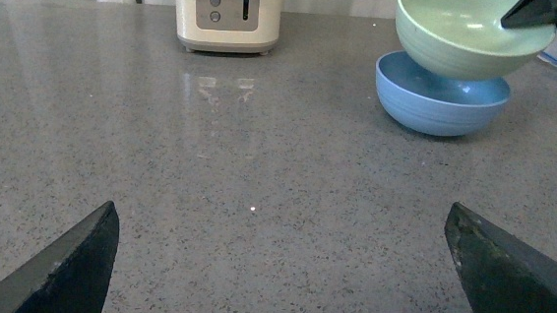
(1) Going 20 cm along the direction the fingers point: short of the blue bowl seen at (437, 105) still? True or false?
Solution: true
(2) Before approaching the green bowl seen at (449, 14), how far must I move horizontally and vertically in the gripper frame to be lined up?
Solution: right: 22.3 cm, then down: 3.3 cm
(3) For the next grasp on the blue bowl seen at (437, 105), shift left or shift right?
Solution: right
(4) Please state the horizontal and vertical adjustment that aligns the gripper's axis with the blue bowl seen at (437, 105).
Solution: right: 17.3 cm, then down: 9.0 cm
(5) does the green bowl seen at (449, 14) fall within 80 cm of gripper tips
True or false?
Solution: true
